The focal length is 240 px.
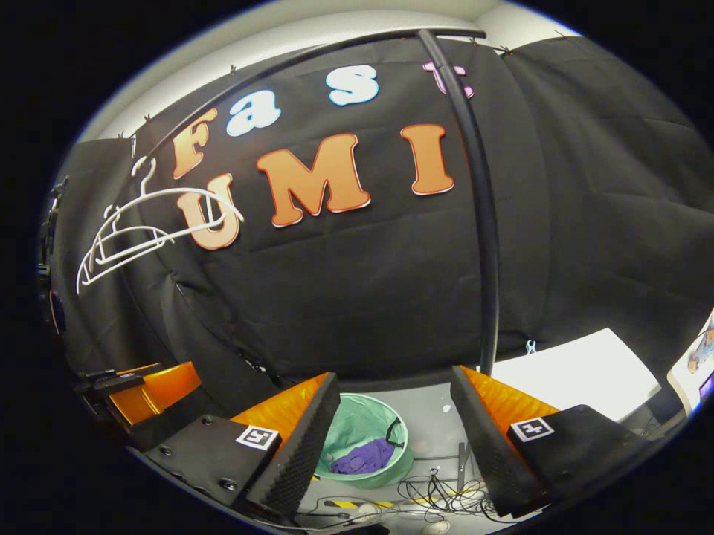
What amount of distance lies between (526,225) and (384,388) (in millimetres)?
1256

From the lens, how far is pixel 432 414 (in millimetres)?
955

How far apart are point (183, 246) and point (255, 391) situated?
1.06 m

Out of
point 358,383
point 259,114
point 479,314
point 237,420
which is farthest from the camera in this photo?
point 358,383

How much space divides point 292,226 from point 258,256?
0.21 m

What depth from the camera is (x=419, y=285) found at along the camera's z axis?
0.97 meters

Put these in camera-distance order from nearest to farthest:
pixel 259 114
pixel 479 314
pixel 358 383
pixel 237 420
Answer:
pixel 237 420 → pixel 259 114 → pixel 479 314 → pixel 358 383

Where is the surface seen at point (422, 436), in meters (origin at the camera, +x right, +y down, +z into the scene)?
(0.282, 0.922, 0.839)

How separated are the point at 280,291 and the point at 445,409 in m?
1.05

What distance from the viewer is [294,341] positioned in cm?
115.7

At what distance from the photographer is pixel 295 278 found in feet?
3.23

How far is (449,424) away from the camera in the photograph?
85.6cm

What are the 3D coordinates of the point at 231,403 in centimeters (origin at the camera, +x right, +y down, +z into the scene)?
(-83.0, 95.1, 111.9)

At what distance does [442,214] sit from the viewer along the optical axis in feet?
2.75

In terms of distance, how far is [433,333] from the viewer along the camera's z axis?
107.3cm

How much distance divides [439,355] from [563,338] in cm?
81.7

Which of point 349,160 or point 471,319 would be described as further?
point 471,319

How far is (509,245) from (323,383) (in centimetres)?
99.2

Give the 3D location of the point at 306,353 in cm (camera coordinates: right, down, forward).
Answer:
(-28.1, 51.8, 118.9)

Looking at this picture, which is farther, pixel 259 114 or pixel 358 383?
pixel 358 383

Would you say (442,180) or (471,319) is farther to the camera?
(471,319)

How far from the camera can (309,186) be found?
82.2cm

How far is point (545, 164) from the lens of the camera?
26.21 inches
